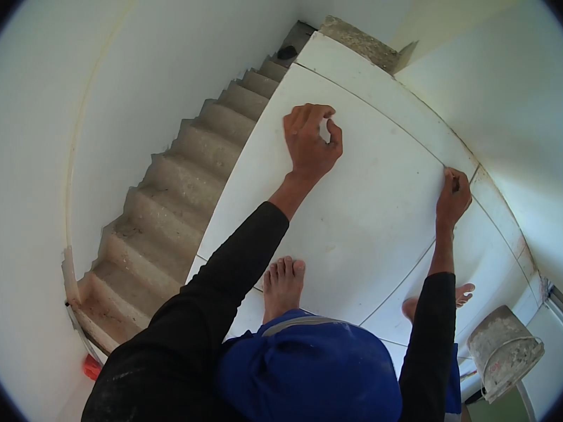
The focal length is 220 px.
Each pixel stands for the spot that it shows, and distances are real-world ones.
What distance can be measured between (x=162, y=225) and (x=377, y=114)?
1404 mm

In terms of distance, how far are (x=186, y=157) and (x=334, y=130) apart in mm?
1414

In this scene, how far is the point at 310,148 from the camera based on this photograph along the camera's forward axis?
327 millimetres

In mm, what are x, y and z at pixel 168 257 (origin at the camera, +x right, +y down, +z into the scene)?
(-752, 309, 1281)

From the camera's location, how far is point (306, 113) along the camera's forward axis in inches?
12.70

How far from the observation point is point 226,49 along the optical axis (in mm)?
1491

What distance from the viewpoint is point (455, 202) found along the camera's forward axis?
1.078ft

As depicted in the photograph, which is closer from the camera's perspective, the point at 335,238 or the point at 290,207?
the point at 290,207

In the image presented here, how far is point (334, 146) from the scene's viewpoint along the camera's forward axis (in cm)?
33.6

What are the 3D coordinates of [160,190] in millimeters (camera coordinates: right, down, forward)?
(-864, -142, 1366)

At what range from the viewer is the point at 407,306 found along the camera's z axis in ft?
1.56

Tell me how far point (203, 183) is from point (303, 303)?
1.21 meters

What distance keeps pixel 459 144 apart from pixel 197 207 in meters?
1.49

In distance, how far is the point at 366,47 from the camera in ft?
1.16

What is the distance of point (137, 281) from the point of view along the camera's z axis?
121.4 cm

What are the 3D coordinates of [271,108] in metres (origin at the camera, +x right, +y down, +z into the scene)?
(-0.019, -0.199, 0.387)

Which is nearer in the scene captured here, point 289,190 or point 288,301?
point 289,190

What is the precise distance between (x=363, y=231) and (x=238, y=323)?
1.289 ft

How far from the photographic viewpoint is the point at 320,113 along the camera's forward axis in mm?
313

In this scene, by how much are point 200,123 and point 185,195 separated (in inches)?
24.99
